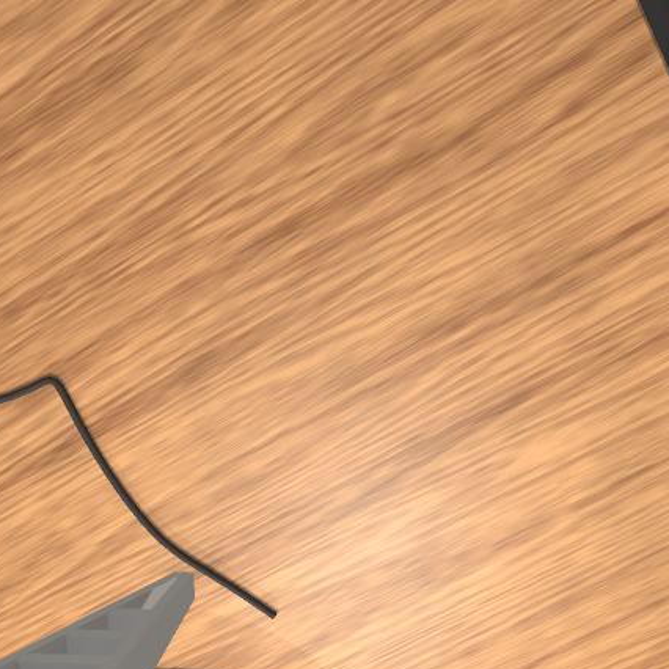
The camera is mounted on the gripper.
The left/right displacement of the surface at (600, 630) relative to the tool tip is 95 mm to the right.
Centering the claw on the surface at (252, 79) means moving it 86 mm to the left and 141 mm up.
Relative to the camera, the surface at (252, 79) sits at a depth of 320 mm.
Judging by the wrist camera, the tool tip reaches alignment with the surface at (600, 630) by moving down.
